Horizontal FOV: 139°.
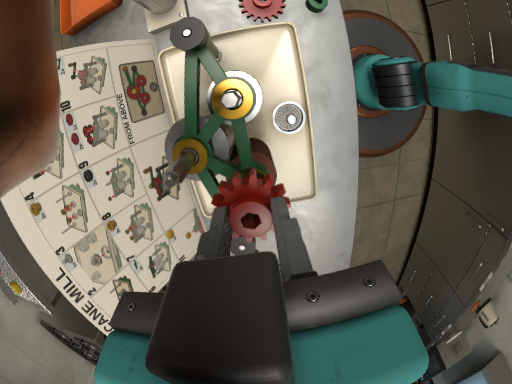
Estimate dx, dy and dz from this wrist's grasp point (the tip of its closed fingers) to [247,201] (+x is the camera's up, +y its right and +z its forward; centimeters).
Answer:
(0.9, -0.2, -1.5)

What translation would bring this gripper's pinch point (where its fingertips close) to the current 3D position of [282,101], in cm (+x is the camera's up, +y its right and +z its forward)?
(14.0, 4.0, 11.1)

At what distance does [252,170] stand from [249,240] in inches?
2.36

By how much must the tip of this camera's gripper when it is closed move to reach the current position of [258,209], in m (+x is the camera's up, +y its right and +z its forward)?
(0.004, 0.006, -0.013)

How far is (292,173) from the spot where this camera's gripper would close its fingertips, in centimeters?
17.7

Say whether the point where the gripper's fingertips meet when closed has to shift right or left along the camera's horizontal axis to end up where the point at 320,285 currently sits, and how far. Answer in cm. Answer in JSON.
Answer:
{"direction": "right", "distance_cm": 2.6}

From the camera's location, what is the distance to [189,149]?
17.9cm

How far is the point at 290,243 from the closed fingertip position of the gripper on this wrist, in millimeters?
58

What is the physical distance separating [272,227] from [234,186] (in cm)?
4.7

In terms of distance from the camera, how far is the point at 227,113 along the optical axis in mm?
165

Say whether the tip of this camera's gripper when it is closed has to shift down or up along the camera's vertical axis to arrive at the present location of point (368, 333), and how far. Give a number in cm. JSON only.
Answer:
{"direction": "down", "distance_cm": 2.4}

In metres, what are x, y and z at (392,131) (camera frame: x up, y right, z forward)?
(0.238, 0.537, 0.685)

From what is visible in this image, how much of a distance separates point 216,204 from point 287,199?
0.181ft

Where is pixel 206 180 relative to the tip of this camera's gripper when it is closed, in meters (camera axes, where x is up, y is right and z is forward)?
(0.027, -0.044, 0.044)

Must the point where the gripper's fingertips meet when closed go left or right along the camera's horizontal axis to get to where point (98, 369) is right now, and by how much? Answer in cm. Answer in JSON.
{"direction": "left", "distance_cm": 5.1}

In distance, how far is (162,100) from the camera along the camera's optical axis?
0.31 m

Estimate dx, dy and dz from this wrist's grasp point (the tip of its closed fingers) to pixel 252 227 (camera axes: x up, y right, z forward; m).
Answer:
(-0.010, 0.001, -0.003)

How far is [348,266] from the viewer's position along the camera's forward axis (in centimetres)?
52.6

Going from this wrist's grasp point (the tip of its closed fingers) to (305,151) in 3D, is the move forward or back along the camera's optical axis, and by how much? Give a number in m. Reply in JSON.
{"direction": "forward", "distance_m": 0.145}

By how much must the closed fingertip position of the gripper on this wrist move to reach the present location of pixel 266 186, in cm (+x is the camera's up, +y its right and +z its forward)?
(2.0, 1.1, -0.8)
